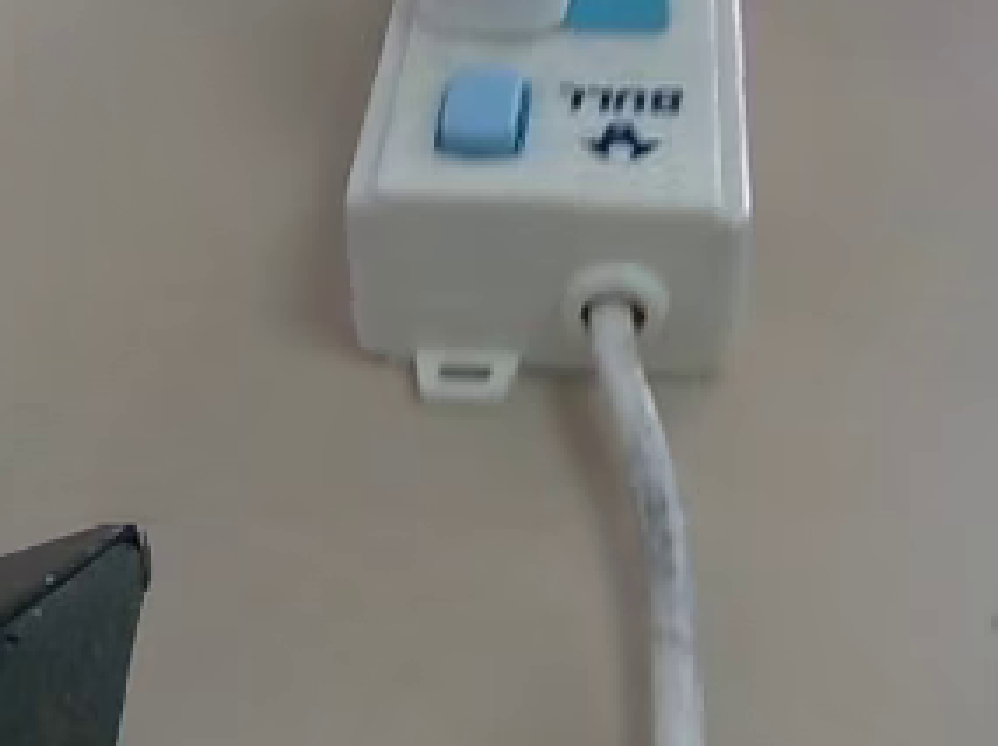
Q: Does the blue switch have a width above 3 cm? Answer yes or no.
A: No.
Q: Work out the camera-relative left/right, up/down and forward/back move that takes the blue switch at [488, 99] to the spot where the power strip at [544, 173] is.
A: Right 0.8 cm, down 1.2 cm and back 0.6 cm.
